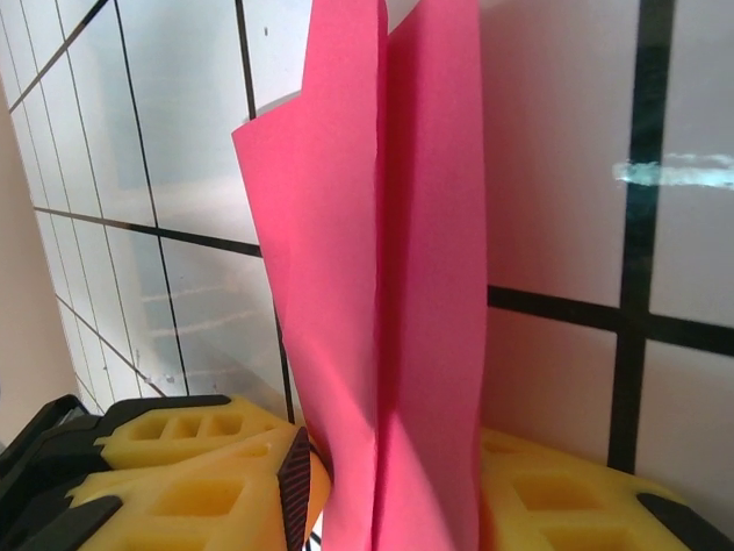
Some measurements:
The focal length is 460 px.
For this image, determine the depth of the point at (67, 383). I need it in centimeters. Return JSON. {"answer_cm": 58.3}
For this image, determine the depth of the point at (505, 206). I need it in centimeters. Return JSON. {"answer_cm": 7.6}
For this image, determine the depth of the point at (555, 164). I need it in centimeters. Return JSON. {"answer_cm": 6.9}
For this image, determine the depth of the point at (522, 307). I need it in centimeters. Return JSON. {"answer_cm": 7.8}
For this image, determine the depth of the point at (397, 40). I need it in centimeters. Return JSON. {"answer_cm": 7.6}
